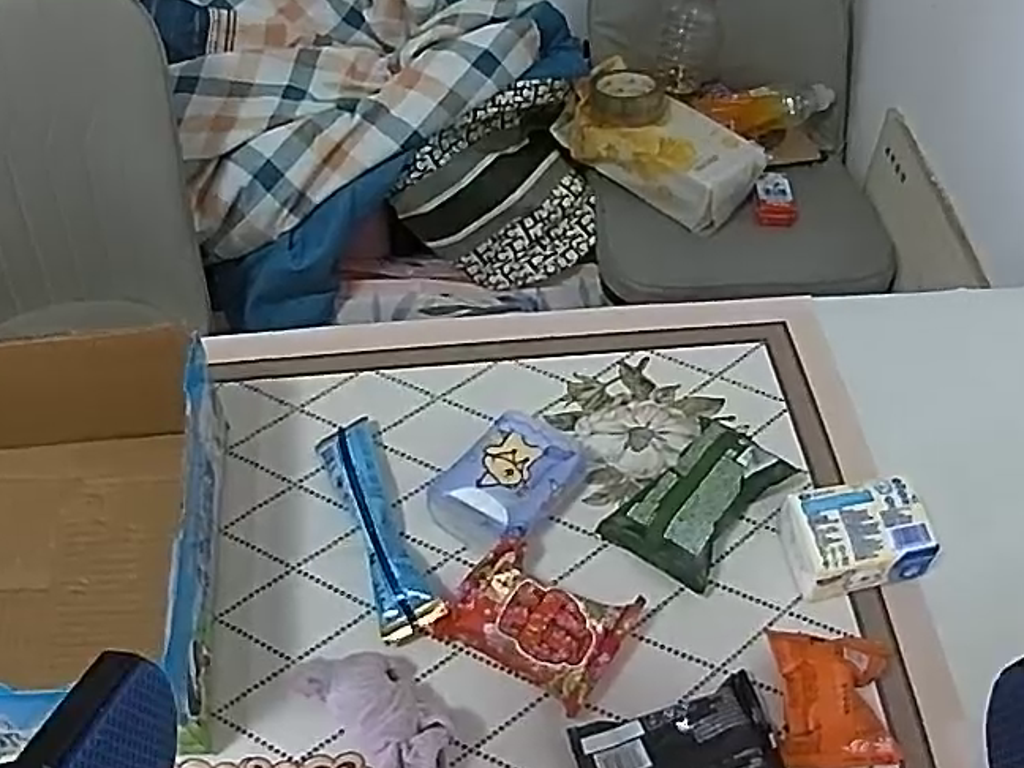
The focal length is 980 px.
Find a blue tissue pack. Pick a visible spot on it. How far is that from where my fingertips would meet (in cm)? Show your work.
Where the fingertips would meet: at (583, 651), depth ~ 12.9 cm
Blue tissue pack: at (506, 495), depth ~ 64.9 cm
Forward = object depth - fingertip depth = 64.9 - 12.9 = 52.0 cm
Right of the fingertips ~ -4.7 cm
Down from the fingertips ~ 3.9 cm
Straight-line distance = sqrt(forward**2 + right**2 + down**2) = sqrt(52.0**2 + (-4.7)**2 + 3.9**2) = 52.4 cm
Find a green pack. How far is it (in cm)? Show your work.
Location: (692, 503)
Edges: (648, 564), (753, 442)
Size in the image = sqrt((753 - 648)**2 + (564 - 442)**2) = 161 px
Actual size ~ 11.0 cm
Distance = focal length * actual size / size in the image = 980 * 11.0 / 161 = 67.0 cm
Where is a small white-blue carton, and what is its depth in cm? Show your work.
Location: (862, 538)
Edges: (850, 485), (869, 586)
Size in the image = sqrt((869 - 850)**2 + (586 - 485)**2) = 103 px
Actual size ~ 6.9 cm
Distance = focal length * actual size / size in the image = 980 * 6.9 / 103 = 65.7 cm
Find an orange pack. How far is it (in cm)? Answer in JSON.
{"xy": [830, 700], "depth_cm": 54.7}
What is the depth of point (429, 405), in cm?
72.2
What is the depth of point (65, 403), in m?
0.64
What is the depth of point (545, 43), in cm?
128.1
